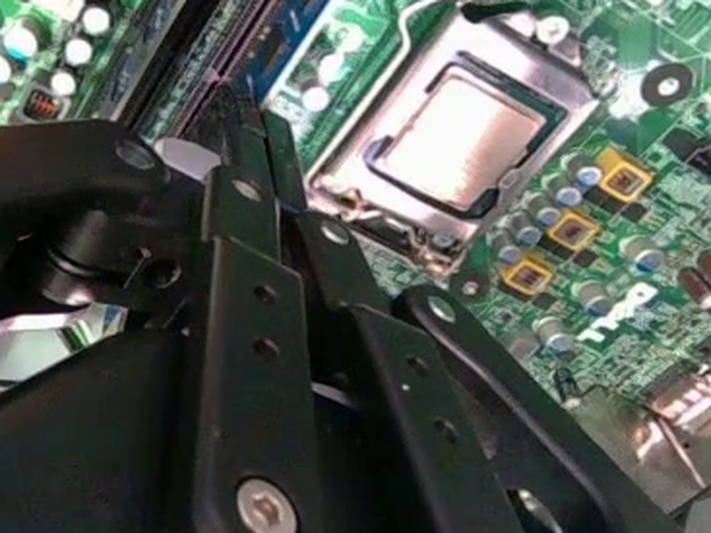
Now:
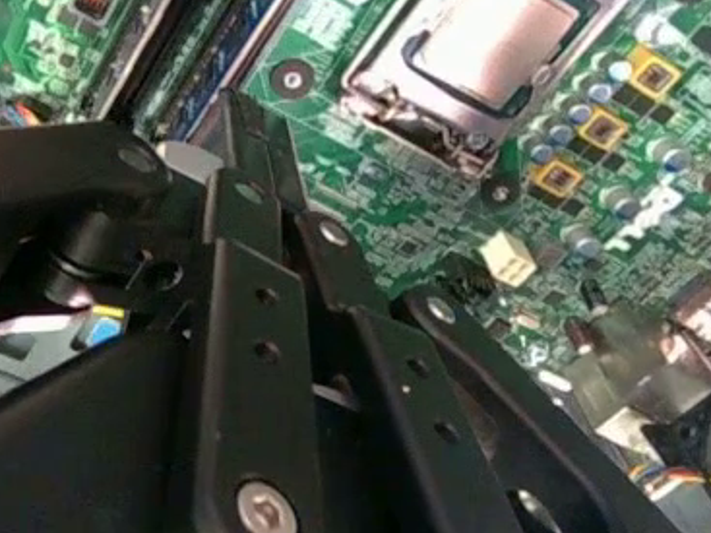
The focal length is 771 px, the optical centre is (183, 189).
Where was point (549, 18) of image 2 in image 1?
[515, 124]
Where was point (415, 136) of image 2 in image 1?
[379, 235]
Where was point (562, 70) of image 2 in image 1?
[530, 173]
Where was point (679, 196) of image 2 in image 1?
[653, 290]
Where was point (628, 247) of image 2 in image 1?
[602, 338]
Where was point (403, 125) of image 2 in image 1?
[367, 224]
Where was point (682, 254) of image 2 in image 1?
[658, 345]
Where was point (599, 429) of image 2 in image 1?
hidden
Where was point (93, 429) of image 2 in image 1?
on the gripper
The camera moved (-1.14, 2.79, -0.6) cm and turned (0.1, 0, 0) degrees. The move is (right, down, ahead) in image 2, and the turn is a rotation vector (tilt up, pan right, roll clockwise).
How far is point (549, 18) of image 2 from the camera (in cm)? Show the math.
In image 1: (515, 124)
Lens distortion: small
Without the rotation = (515, 124) rotated by (-0.1, 0, 0) degrees = (515, 125)
Shift in y = 125 - 18 = 107 px
Pixels from centre = 125 - 189 = -64 px
Depth = (focal length · move down - pixels from centre · move ahead) / shift = (771 · 2.79 - (-64) · (-0.6)) / 107 = (2151.09 - 38.4) / 107 = 2112.69 / 107 = 19.7 cm
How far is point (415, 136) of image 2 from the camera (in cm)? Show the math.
In image 1: (379, 235)
Lens distortion: small
Without the rotation = (379, 235) rotated by (-0.1, 0, 0) degrees = (379, 236)
Shift in y = 236 - 136 = 100 px
Pixels from centre = 236 - 189 = 47 px
Depth = (focal length · move down - pixels from centre · move ahead) / shift = (771 · 2.79 - 47 · (-0.6)) / 100 = (2151.09 - (-28.2)) / 100 = 2179.29 / 100 = 21.8 cm
